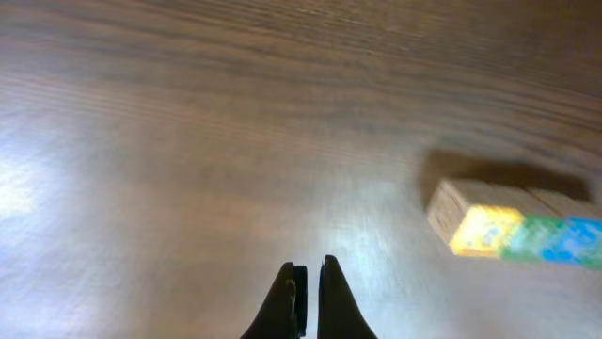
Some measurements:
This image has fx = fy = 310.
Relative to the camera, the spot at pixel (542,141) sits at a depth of 17.1 cm.
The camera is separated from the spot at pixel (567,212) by 17.2 cm.
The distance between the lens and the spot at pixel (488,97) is 15.3 cm.
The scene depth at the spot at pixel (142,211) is 16.1 cm.
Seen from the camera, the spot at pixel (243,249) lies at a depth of 18.3 cm.
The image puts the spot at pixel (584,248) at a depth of 17.5 cm.
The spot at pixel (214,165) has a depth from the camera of 15.3 cm.
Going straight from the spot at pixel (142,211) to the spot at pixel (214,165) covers 4.8 cm.
